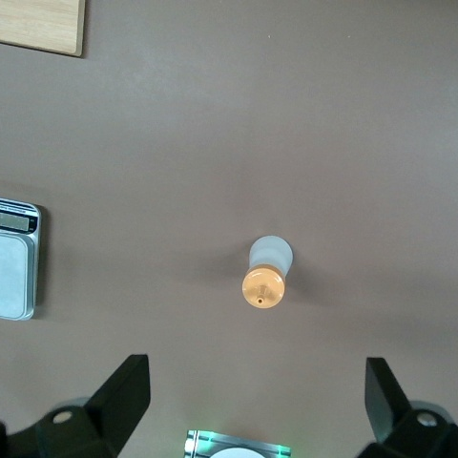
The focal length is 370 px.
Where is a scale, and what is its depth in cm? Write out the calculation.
Pixel: (8, 223)
Edge pixels: (9, 200), (9, 319)
Size in pixels = 319 - 200 = 119 px
Physical size ~ 19.7 cm
Distance from the camera = focal length * physical size / size in pixels = 370 * 19.7 / 119 = 61.3 cm
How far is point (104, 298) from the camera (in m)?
0.64
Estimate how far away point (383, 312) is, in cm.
62.7
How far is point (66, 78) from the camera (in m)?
0.57
